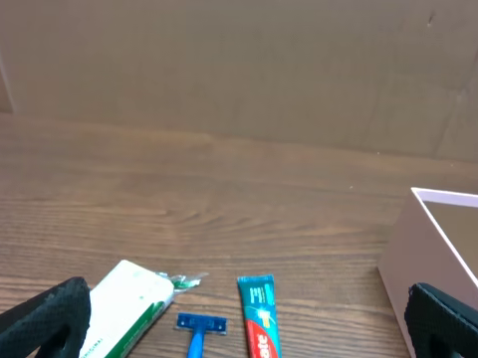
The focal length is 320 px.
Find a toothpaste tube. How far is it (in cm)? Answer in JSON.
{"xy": [255, 286], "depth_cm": 29.9}
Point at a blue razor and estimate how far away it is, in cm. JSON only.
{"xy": [202, 323], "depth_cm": 26.1}
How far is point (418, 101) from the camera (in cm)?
57.7
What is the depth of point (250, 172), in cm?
50.5
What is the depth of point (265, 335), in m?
0.248
